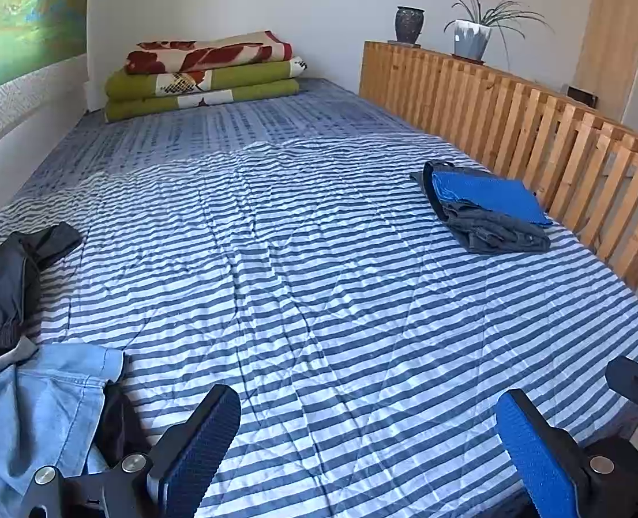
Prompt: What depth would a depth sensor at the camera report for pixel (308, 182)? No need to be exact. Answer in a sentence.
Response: I'd estimate 74 centimetres.

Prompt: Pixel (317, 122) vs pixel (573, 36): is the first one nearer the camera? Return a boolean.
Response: true

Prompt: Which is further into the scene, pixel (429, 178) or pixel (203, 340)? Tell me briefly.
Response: pixel (429, 178)

